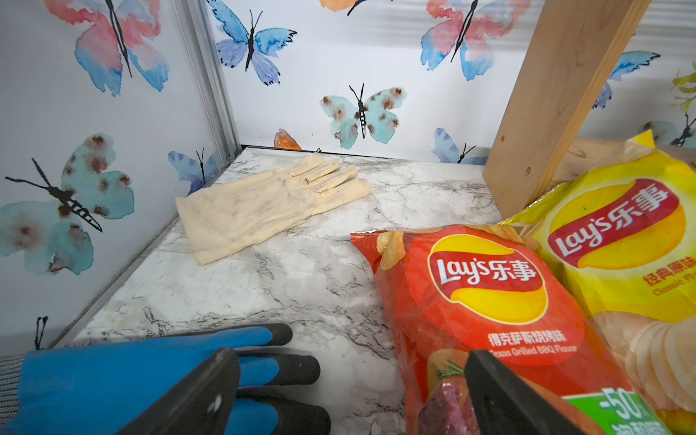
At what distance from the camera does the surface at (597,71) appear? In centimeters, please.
20.8cm from the camera.
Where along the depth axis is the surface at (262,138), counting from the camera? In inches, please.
Maybe 19.2in.
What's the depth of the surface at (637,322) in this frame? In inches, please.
Estimated at 6.1in.
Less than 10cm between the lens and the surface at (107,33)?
no
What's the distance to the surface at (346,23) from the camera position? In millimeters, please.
371mm.
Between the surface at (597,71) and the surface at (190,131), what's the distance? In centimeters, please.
Roughly 53.3cm in a straight line.
